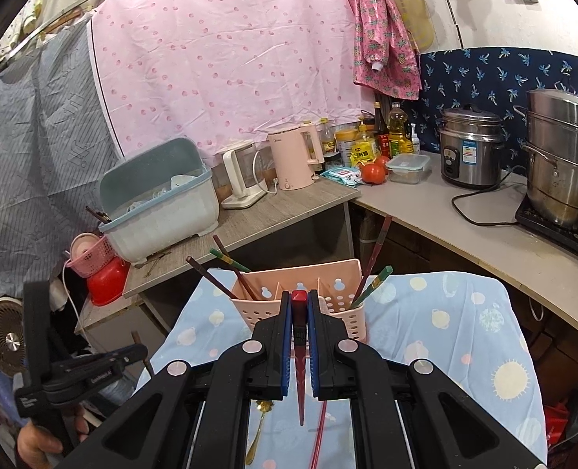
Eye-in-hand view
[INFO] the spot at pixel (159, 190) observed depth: 0.805 m
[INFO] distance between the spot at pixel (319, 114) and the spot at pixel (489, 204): 0.810 m
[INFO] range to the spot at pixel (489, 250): 0.403 m
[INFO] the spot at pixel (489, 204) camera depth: 0.543 m
